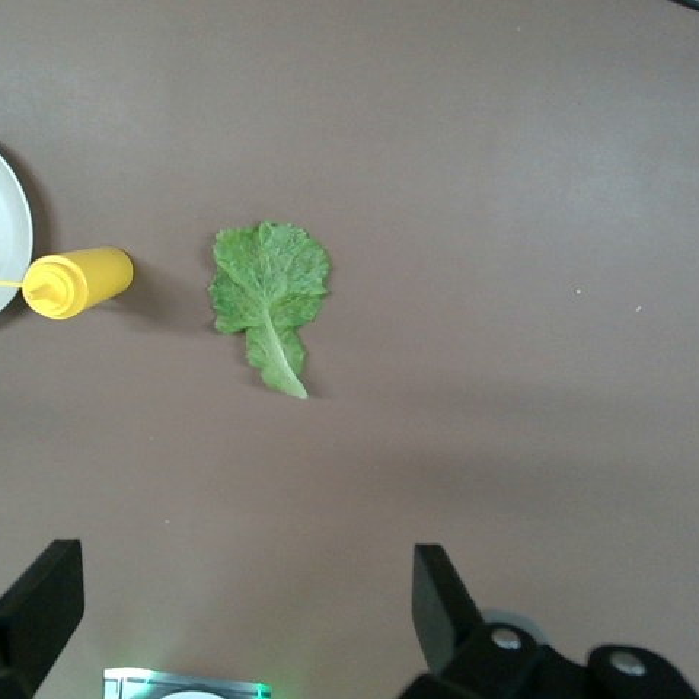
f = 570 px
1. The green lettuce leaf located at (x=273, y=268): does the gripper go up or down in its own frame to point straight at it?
up
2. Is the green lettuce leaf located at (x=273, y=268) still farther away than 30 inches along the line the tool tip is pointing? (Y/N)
N
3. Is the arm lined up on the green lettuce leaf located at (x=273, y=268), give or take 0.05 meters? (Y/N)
N
